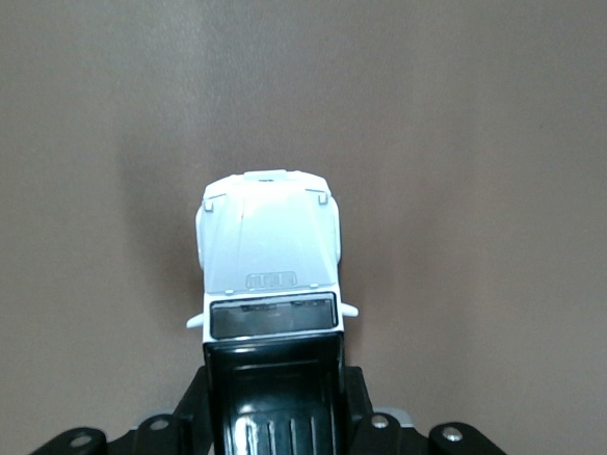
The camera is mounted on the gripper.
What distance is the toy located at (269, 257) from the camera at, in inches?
5.3in.

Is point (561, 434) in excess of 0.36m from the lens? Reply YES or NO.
NO.

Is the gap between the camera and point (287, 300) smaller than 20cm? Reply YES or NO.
YES.

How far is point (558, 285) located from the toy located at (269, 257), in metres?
0.138m.

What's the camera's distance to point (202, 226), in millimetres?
137mm.

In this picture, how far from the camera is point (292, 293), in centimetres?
13.3cm.

